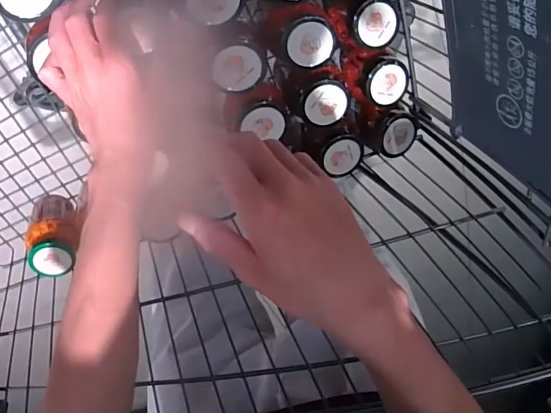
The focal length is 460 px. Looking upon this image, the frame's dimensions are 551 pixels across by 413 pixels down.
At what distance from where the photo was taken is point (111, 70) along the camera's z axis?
33.6cm

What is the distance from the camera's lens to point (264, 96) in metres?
0.482

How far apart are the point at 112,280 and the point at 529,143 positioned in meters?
0.376

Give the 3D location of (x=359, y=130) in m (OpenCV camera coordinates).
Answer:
(0.105, -0.092, 0.556)

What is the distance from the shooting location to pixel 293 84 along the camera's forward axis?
1.638 ft

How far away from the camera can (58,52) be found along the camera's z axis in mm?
332

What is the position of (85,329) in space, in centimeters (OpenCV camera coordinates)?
(-13.9, 9.2, 31.3)

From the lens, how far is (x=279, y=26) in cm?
43.0

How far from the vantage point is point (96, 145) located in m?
0.356

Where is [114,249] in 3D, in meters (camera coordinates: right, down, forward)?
(-0.126, 0.034, 0.346)

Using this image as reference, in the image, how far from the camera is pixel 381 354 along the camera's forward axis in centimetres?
26.9

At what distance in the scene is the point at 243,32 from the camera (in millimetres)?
436

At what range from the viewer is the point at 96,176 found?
1.174 feet

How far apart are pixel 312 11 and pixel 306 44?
0.037 metres
